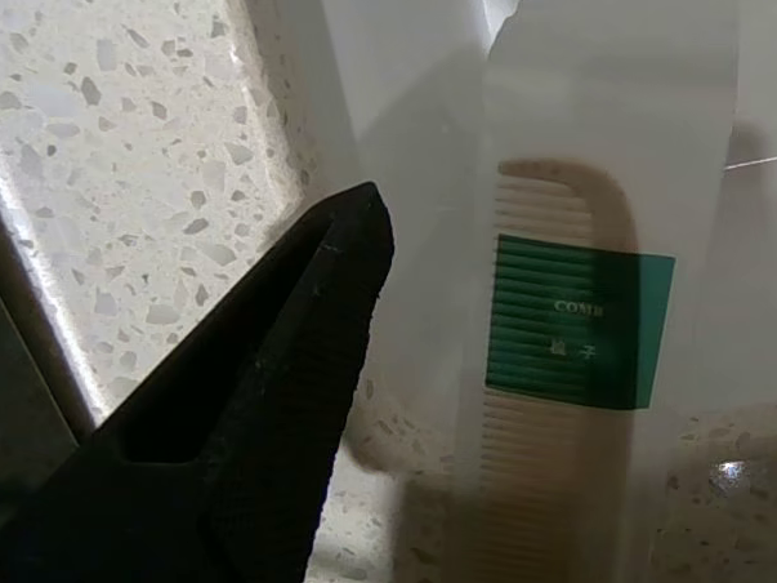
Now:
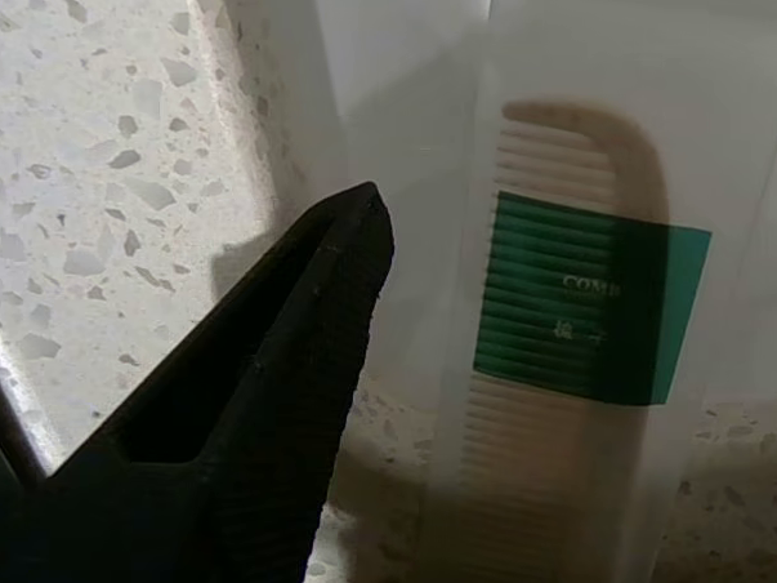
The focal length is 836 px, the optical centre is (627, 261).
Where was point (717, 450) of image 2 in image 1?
[699, 449]
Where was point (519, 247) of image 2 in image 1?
[518, 279]
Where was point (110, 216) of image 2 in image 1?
[184, 273]
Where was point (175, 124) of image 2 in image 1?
[236, 195]
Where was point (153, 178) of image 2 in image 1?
[219, 240]
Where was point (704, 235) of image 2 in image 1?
[669, 260]
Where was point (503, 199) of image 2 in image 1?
[502, 240]
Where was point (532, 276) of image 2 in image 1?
[530, 304]
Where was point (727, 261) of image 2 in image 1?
[691, 282]
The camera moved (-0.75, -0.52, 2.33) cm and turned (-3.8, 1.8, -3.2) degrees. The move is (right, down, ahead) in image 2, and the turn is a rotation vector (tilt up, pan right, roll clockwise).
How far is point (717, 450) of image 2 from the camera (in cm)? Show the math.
Same point in image 1: (699, 449)
Lens distortion: small
With the camera's turn undone = (699, 449) rotated by (3.8, -1.8, 3.2) degrees = (663, 394)
Parallax in y = 394 - 450 = -56 px
Pixels from centre = 394 - 261 = 133 px
Depth = (focal length × move down - pixels from centre × move ahead) / parallax = (836 × (-0.52) - 133 × 2.33) / (-56) = (-434.72 - 309.89) / (-56) = -744.61 / (-56) = 13.3 cm
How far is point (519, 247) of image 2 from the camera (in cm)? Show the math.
Same point in image 1: (518, 279)
Lens distortion: small
With the camera's turn undone = (518, 279) rotated by (3.8, -1.8, 3.2) degrees = (492, 217)
Parallax in y = 217 - 247 = -30 px
Pixels from centre = 217 - 261 = -44 px
Depth = (focal length × move down - pixels from centre × move ahead) / parallax = (836 × (-0.52) - (-44) × 2.33) / (-30) = (-434.72 - (-102.52)) / (-30) = -332.2 / (-30) = 11.1 cm
